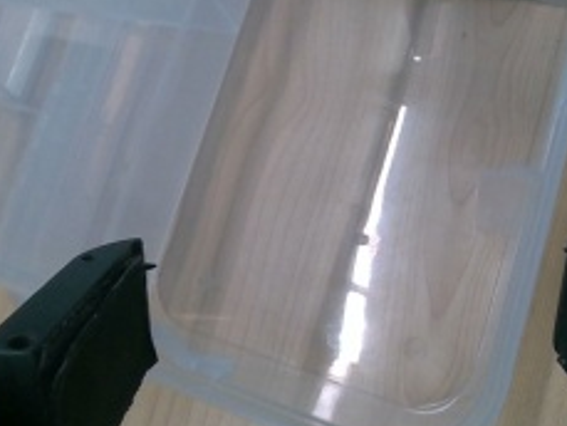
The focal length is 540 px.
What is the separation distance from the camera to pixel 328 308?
273 mm

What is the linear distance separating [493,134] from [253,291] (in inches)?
5.79

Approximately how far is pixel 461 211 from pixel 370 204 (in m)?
0.046

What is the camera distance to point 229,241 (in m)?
0.299

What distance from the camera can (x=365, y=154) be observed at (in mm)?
286

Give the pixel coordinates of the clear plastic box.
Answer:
[365,263]

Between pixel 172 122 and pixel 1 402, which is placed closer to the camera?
pixel 1 402

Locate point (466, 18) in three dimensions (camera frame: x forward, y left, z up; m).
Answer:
(0.286, -0.097, 0.103)

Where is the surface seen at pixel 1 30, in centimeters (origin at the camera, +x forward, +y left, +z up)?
(38.9, 20.1, 13.0)

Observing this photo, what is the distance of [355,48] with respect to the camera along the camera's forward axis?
0.992 feet

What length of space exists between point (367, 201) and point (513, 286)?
0.082m

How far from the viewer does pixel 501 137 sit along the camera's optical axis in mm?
266

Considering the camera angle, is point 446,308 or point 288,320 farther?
point 288,320

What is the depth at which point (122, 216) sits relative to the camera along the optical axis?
0.325 metres

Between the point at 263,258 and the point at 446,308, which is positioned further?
the point at 263,258

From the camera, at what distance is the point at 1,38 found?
1.273ft

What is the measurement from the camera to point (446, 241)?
26.2 centimetres

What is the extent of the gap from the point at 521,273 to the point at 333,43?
0.530 ft
